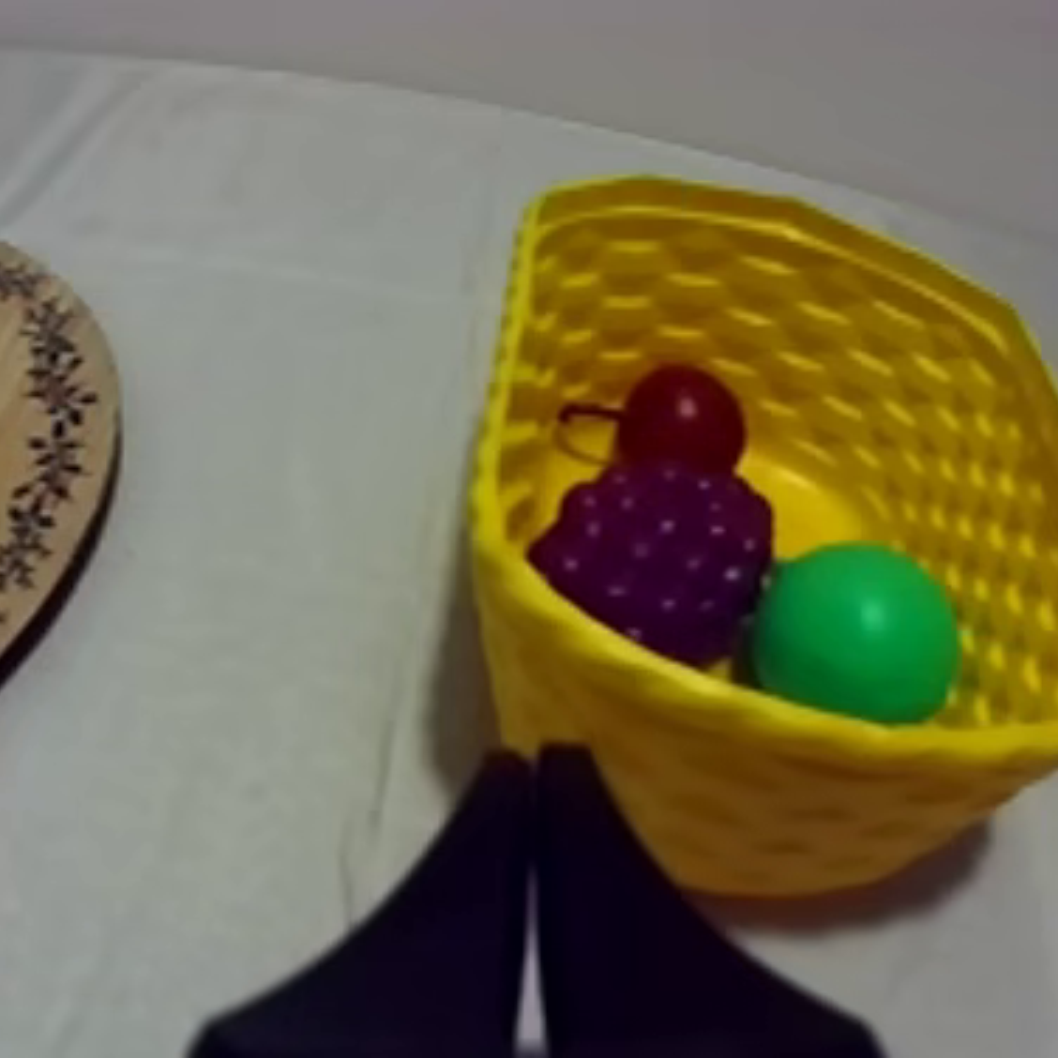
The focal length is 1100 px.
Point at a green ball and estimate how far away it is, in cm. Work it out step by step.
Pixel: (856, 631)
Edges: (760, 604), (959, 653)
Size in pixels = sqrt((959 - 760)^2 + (653 - 604)^2) = 205 px
True size ≈ 6.2 cm
Distance from the camera = focal length * true size / size in pixels = 1100 * 6.2 / 205 = 33.3 cm
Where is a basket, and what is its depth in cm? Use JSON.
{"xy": [842, 772], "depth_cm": 22.1}
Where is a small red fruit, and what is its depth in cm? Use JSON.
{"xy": [679, 415], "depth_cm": 37.2}
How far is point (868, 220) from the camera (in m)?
0.598
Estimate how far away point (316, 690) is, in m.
0.310
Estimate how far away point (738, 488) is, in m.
0.359
